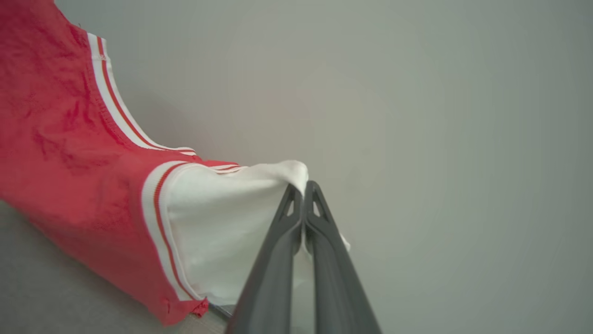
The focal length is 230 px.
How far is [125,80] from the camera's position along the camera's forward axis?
1.228ft

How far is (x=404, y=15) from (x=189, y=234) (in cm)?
28.8

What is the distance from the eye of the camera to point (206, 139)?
0.367 m

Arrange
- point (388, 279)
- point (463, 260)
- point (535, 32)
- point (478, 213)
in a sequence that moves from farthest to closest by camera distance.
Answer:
point (388, 279), point (463, 260), point (478, 213), point (535, 32)

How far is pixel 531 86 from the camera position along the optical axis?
0.751 ft

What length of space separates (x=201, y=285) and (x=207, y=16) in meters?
0.312

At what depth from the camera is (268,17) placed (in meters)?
0.269

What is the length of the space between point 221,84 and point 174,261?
9.69 inches

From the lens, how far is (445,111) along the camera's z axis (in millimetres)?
249

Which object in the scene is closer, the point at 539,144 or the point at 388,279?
the point at 539,144

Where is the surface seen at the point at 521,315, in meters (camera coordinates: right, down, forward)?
(0.332, 0.219, 0.312)

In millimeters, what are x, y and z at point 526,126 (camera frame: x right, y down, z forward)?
(245, -41, 231)

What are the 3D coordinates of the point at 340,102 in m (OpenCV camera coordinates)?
(0.056, -0.078, 0.280)

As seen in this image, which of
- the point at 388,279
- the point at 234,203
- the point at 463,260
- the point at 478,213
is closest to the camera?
the point at 234,203

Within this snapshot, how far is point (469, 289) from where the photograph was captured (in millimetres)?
323

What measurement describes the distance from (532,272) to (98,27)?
0.729m

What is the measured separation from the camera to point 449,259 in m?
0.315

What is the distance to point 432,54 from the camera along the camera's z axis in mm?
236

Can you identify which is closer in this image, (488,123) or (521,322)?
(488,123)

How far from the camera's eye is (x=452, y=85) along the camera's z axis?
239 millimetres

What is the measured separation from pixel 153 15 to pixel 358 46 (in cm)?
28.9

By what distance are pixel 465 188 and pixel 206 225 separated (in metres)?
0.292

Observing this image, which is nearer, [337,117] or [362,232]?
[337,117]
